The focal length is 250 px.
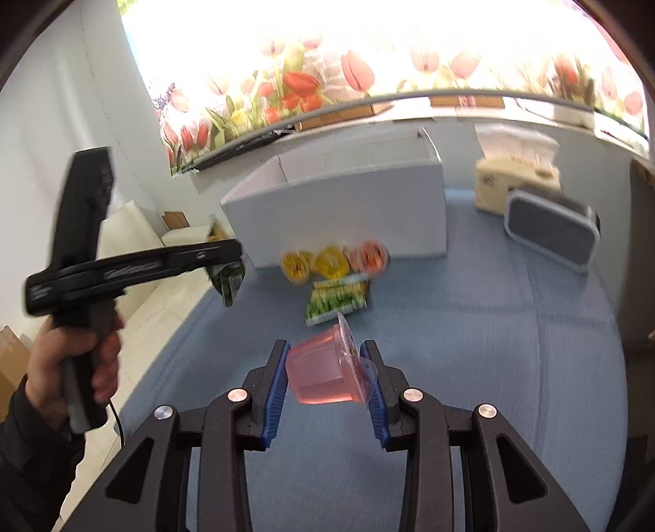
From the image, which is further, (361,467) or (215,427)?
(361,467)

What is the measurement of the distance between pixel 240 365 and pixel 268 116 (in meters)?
0.565

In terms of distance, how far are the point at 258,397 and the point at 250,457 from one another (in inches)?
6.15

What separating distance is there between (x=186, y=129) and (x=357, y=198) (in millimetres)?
714

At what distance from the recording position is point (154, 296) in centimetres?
101.7

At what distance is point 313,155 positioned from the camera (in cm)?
43.5

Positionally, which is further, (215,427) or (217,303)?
(217,303)

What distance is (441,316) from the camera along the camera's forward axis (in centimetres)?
22.6

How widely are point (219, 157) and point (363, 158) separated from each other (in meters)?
0.523

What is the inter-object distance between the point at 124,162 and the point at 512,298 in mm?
1615

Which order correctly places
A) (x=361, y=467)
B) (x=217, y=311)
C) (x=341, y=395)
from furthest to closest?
(x=217, y=311)
(x=361, y=467)
(x=341, y=395)

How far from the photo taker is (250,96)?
19.08 inches

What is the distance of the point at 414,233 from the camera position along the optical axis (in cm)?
27.8

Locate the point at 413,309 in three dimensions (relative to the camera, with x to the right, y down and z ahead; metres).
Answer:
(0.092, 0.027, 0.243)

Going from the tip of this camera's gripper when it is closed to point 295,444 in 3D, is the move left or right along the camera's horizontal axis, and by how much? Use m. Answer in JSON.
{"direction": "left", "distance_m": 0.023}

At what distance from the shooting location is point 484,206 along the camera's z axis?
0.319 metres

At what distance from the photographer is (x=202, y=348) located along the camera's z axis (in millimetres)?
293

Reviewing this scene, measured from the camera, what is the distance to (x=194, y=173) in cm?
83.0

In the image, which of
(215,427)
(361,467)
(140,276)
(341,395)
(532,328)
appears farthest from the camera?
(532,328)

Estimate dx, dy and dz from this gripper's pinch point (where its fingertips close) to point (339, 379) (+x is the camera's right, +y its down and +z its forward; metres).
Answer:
(0.006, 0.002, -0.035)

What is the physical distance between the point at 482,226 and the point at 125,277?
0.397m

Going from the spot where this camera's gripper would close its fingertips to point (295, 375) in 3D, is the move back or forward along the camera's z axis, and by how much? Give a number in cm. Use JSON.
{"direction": "back", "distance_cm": 2.5}

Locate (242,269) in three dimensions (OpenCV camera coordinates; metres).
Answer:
(-0.070, -0.012, 0.212)

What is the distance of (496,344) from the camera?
0.182 metres

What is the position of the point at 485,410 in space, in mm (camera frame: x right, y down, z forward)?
(52, 41, 61)

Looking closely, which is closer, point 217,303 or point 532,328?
point 532,328

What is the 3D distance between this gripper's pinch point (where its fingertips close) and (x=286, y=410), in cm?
11.2
